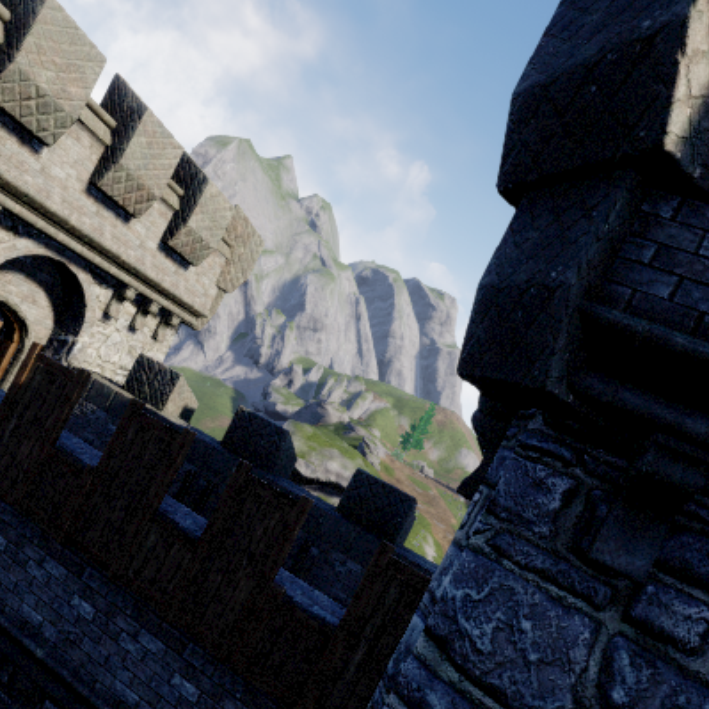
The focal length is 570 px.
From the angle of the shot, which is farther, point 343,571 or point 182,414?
point 182,414

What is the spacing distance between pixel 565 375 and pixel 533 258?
829 mm

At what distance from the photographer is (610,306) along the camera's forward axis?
138 inches

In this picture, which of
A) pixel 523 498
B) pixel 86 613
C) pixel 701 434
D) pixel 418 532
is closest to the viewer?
pixel 701 434

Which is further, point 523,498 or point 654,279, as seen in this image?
point 523,498

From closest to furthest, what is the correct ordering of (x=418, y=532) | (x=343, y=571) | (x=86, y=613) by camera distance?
(x=86, y=613) < (x=343, y=571) < (x=418, y=532)

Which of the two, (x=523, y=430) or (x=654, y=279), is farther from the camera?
(x=523, y=430)

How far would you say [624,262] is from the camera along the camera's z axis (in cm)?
356

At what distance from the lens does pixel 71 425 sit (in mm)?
12435

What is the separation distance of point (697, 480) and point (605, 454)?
0.57 metres

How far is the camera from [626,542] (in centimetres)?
341

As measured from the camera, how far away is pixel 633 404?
3380 mm

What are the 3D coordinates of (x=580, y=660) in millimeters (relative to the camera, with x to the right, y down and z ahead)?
(1389, 1903, 3413)

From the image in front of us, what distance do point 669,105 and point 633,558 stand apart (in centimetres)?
252

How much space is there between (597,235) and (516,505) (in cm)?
175

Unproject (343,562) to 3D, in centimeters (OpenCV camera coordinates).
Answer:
(-21, 389, 1015)

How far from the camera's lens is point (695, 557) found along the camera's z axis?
3.44 m

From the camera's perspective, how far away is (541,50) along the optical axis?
4453 millimetres

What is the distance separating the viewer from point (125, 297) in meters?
13.6

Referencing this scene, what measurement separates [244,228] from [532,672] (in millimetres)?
14758

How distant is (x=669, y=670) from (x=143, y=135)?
39.1ft

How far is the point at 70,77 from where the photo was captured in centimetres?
977

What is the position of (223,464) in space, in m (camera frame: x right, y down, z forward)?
(-2.71, 2.29, 11.26)
